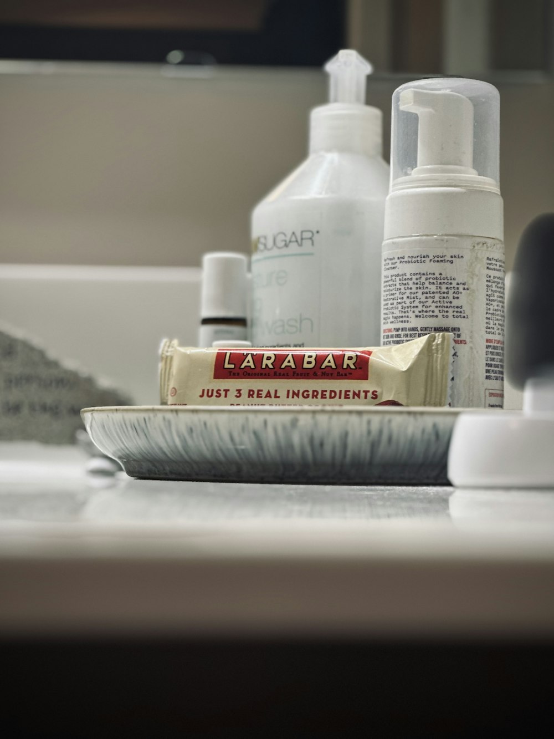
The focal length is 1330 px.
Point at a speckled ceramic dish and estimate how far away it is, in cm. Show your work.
Location: (276, 444)
Edges: (90, 435), (447, 447)
Size in the image = sqrt((447 - 90)^2 + (447 - 435)^2) = 357 px
Physical size ≈ 15.1 cm
Distance from the camera = focal length * physical size / size in the image = 1330 * 15.1 / 357 = 56.3 cm
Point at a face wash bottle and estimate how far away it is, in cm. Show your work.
Location: (325, 227)
Edges: (303, 344), (356, 54)
Size in the image = sqrt((356 - 303)^2 + (344 - 54)^2) = 295 px
Physical size ≈ 15.5 cm
Distance from the camera = focal length * physical size / size in the image = 1330 * 15.5 / 295 = 69.9 cm
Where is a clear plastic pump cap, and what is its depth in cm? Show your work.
Location: (445, 135)
Edges: (391, 184), (496, 89)
Size in the image = sqrt((496 - 391)^2 + (184 - 89)^2) = 142 px
Physical size ≈ 7.0 cm
Distance from the camera = focal length * physical size / size in the image = 1330 * 7.0 / 142 = 65.6 cm
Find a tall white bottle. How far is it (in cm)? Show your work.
Location: (447, 229)
Edges: (438, 80), (460, 406)
Size in the image = sqrt((460 - 438)^2 + (406 - 80)^2) = 327 px
Physical size ≈ 15.6 cm
Distance from the camera = focal length * physical size / size in the image = 1330 * 15.6 / 327 = 63.4 cm
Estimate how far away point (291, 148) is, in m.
0.965
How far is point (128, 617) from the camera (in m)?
0.367
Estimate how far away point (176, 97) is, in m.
0.962
